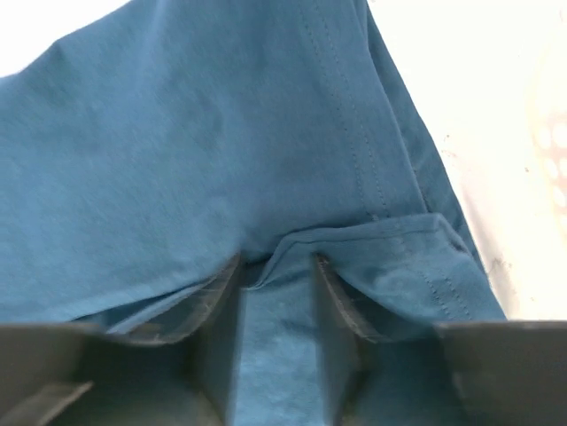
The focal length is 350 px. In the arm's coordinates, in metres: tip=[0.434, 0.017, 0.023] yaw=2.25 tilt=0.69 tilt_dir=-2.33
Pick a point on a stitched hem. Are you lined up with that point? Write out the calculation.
Stitched hem: at (354, 235)
Spot straight below the gripper: (277, 262)
Offset right in the picture ~ 0.031 m
Offset up in the picture ~ 0.013 m
Picture right, in the arm's axes = (cos(yaw), sin(yaw)) = (cos(2.25), sin(2.25)) = (-0.628, 0.778)
Picture up, in the arm's axes = (-sin(yaw), cos(yaw)) = (-0.778, -0.628)
Move = offset right * picture right + offset up * picture up = 0.031 * (-0.628, 0.778) + 0.013 * (-0.778, -0.628) = (-0.030, 0.016) m
Target = tip + move = (0.434, 0.017) + (-0.030, 0.016) = (0.404, 0.033) m
Distance to move = sqrt((-0.030)**2 + 0.016**2) = 0.034 m
Lined up (within 0.02 m)? 0.034 >= 0.02, so no
